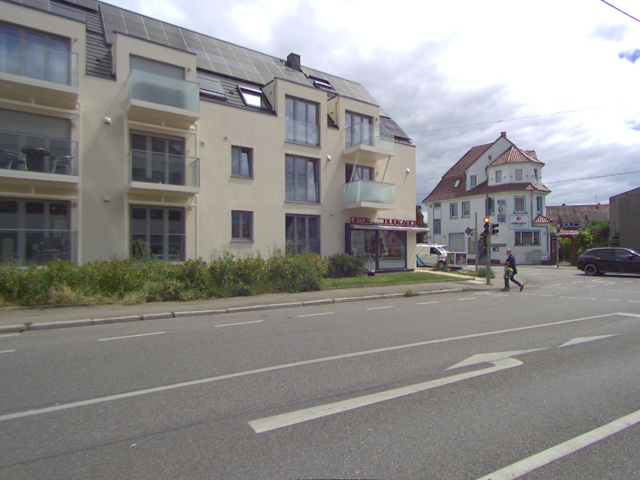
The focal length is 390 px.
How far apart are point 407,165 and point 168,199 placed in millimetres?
13827

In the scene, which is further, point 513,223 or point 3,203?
point 513,223

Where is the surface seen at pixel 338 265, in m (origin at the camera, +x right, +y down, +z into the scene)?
(0.88, 1.16, 18.65)

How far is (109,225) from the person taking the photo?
48.8 feet

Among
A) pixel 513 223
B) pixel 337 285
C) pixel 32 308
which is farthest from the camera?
pixel 513 223

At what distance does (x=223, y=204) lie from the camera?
1721 cm

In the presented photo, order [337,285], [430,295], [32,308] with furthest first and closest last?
[337,285]
[430,295]
[32,308]

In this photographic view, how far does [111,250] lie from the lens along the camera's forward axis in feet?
48.8

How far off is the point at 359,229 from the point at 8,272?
52.0ft

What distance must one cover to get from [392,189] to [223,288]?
1343 cm

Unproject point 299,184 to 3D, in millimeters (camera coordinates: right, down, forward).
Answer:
(-1023, -2678, 19731)

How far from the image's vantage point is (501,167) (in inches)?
1605

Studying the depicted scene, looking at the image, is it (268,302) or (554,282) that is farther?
(554,282)

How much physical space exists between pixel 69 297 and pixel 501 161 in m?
40.7

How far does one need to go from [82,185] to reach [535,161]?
4094 cm

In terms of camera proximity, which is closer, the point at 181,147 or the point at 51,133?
the point at 51,133

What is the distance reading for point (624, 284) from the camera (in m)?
16.7

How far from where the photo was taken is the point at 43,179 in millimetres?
13022

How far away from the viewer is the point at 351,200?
783 inches

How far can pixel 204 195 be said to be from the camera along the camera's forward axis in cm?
1678

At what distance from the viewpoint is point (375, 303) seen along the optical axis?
11.5 meters

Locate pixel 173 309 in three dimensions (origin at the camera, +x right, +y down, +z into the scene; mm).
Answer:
(-3558, 1620, 9808)

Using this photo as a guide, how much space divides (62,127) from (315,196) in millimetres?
10666
